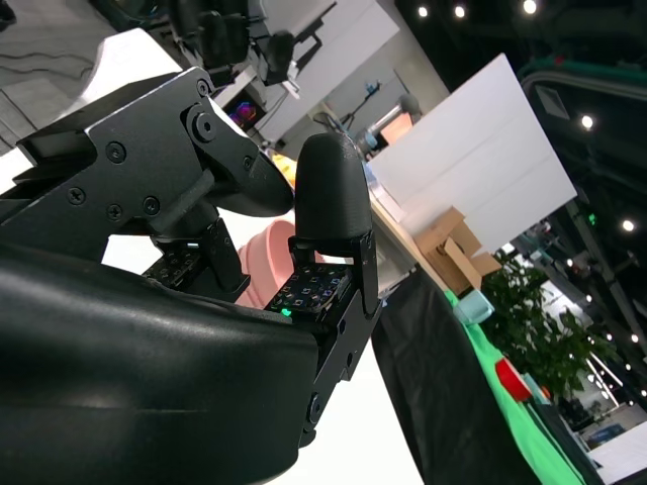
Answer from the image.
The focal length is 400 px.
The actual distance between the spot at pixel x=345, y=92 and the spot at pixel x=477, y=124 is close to 1.91 meters.
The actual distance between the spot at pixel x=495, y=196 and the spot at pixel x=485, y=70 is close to 0.67 meters.
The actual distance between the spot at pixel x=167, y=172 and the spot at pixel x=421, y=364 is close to 0.99 meters.
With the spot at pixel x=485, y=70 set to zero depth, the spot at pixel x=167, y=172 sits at -1.85 meters.
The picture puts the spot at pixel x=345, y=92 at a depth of 3.68 meters.
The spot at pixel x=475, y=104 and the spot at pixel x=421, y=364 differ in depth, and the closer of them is the spot at pixel x=421, y=364.
